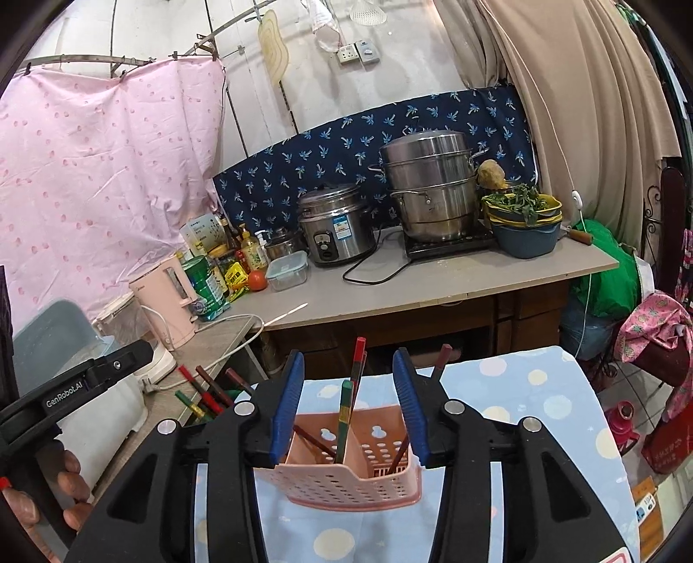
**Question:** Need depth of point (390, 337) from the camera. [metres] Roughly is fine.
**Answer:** 0.78m

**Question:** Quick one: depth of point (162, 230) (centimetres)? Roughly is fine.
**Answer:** 86cm

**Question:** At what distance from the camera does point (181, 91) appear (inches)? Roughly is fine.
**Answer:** 30in

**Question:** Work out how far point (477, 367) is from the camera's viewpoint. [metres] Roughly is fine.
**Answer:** 0.41m

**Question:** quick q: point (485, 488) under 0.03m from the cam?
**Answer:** no

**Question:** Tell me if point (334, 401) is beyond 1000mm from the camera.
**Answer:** no

